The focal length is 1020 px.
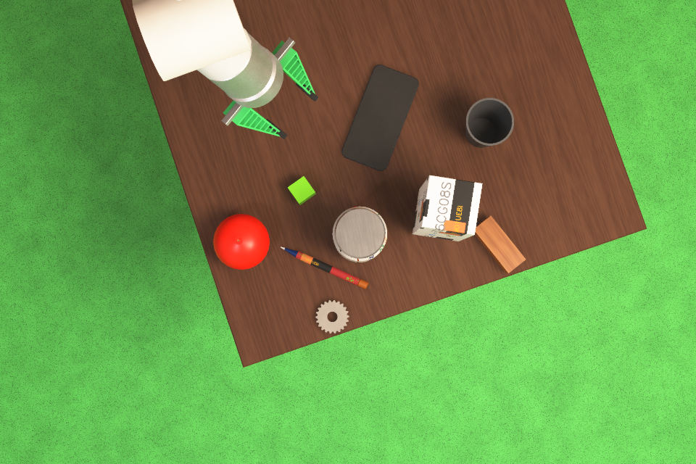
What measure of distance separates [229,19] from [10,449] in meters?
1.45

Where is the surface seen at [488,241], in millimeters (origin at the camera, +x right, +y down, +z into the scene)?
(211, 14, 1526)

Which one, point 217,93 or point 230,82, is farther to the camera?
point 217,93

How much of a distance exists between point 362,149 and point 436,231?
0.22 metres

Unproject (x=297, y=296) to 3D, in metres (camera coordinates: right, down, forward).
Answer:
(-0.077, 0.098, 1.548)

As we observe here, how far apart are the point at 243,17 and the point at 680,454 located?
52.13 inches

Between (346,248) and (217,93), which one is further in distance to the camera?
(217,93)

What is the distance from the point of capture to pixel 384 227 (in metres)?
1.43

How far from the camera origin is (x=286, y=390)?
2.17 m

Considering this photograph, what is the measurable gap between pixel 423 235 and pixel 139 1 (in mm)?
635

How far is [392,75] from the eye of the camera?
5.111 ft

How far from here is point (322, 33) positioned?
157.0 cm

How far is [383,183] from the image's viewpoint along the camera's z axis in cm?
155.7

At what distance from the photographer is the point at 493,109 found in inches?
59.28

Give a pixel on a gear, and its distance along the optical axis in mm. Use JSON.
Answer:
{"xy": [325, 320], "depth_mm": 1536}

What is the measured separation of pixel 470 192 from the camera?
1353 mm

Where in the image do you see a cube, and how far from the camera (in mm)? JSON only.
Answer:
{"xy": [301, 190], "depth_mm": 1527}

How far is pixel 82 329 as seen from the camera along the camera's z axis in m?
2.18

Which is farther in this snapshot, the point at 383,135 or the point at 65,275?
the point at 65,275
